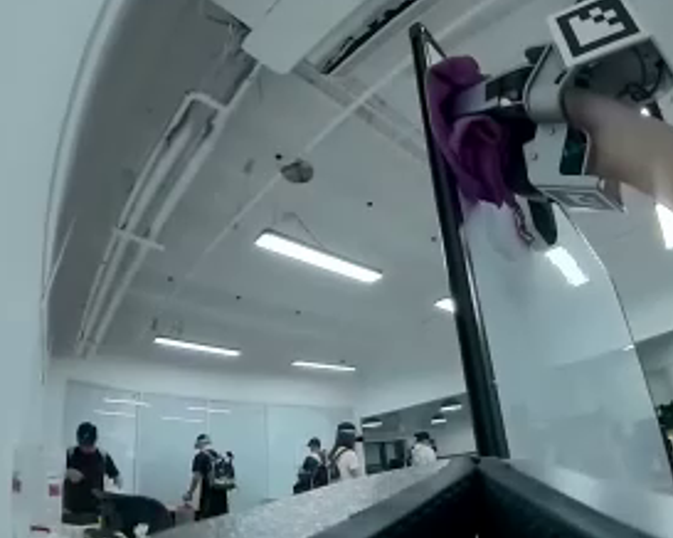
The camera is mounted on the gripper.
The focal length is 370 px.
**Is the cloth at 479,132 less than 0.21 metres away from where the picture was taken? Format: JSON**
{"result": false}

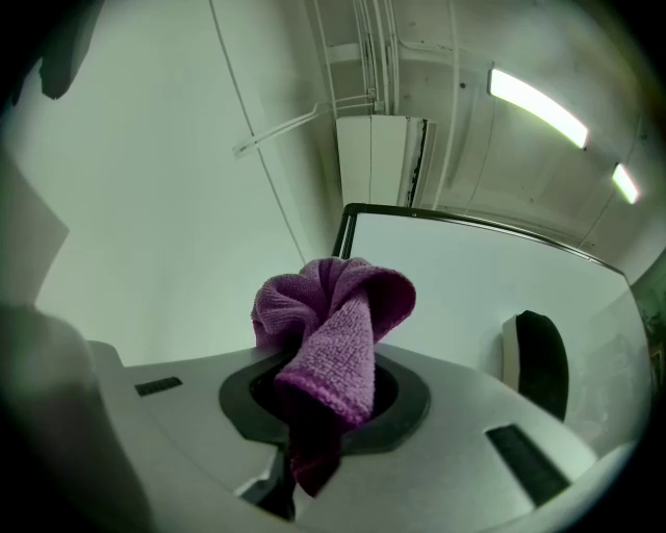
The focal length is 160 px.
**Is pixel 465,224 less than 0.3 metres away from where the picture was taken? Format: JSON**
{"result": true}

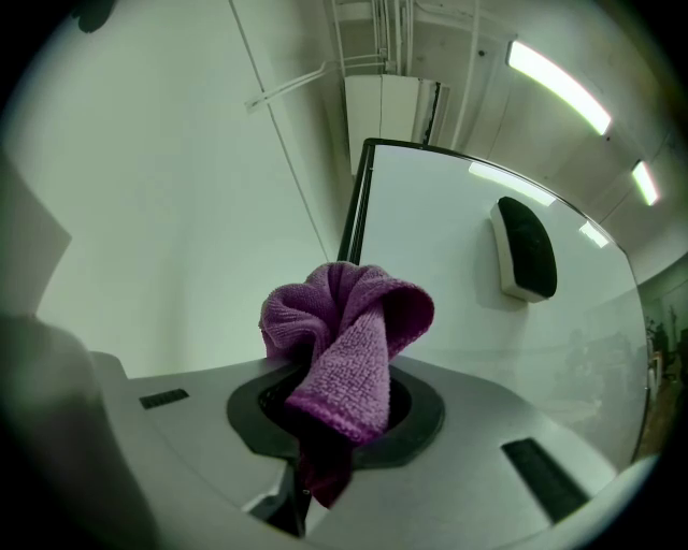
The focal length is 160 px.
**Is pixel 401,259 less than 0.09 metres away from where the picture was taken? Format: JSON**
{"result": false}

